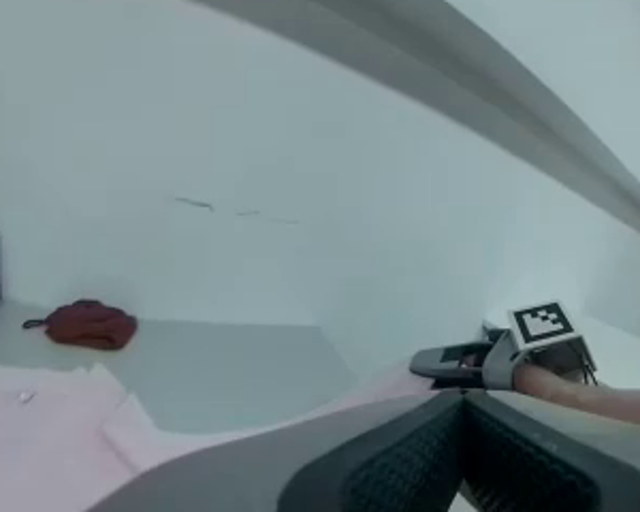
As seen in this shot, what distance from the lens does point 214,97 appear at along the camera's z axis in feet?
1.865

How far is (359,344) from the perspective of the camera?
81.9 cm

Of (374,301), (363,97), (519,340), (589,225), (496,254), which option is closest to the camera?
(519,340)

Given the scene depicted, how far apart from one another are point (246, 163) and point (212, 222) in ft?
0.415

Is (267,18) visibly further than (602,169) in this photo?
No

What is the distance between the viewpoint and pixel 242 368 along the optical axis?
55.9 centimetres

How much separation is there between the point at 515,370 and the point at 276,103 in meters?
0.590

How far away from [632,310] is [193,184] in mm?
2676

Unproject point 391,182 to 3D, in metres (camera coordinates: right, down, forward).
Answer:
(0.156, -0.170, 0.718)

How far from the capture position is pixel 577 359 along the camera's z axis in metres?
0.244

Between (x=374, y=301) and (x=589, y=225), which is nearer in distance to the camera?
(x=374, y=301)

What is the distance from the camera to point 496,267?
35.91 inches

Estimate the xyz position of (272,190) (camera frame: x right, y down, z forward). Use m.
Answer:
(-0.096, -0.125, 0.651)

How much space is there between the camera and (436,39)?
0.603 m

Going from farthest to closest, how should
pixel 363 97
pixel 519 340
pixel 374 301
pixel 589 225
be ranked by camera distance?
1. pixel 589 225
2. pixel 374 301
3. pixel 363 97
4. pixel 519 340

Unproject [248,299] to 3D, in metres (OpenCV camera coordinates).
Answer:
(-0.148, 0.089, 0.700)

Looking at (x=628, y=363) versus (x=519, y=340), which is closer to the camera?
(x=519, y=340)

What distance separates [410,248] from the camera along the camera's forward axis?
31.02 inches

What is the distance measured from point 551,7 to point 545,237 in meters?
0.778

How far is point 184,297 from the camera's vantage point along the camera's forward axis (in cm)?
65.8

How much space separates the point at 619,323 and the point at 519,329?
221.9 cm

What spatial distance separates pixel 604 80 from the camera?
0.654m

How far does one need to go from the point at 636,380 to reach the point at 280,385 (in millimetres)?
926
